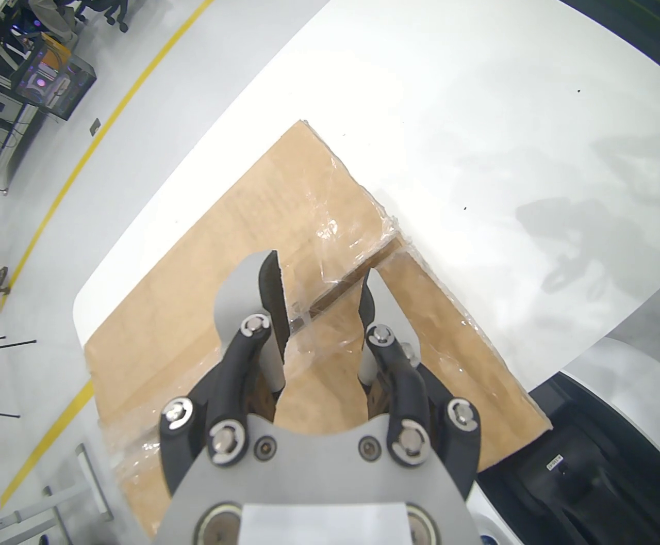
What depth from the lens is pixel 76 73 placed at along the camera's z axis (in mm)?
1718

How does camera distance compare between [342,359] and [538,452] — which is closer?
[342,359]

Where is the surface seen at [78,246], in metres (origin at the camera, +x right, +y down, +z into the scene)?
(-1.663, -0.194, 1.598)

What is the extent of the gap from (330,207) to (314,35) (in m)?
0.409

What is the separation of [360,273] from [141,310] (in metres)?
0.198

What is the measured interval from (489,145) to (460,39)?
162mm

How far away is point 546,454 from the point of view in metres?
0.512

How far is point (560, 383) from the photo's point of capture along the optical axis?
0.501m

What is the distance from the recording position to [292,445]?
0.059 meters

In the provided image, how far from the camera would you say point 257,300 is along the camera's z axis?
0.103 meters

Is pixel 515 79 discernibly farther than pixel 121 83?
No

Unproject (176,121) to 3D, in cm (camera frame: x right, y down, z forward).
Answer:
(-85.6, -90.8, 140.4)

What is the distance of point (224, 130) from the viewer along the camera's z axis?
16.45 inches

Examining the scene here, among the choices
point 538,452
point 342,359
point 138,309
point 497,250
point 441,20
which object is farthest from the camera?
point 538,452

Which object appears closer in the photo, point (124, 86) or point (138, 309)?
point (138, 309)

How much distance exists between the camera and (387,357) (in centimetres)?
8.3

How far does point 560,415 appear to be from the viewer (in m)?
0.523

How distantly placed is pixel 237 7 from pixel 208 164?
67.69 inches

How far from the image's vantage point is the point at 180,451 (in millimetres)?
62

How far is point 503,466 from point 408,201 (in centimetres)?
66.6

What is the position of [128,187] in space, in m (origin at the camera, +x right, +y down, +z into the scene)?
(-1.201, -0.545, 1.479)

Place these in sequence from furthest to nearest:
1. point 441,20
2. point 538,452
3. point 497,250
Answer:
point 538,452, point 441,20, point 497,250

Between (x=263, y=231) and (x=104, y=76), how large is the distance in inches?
108.92
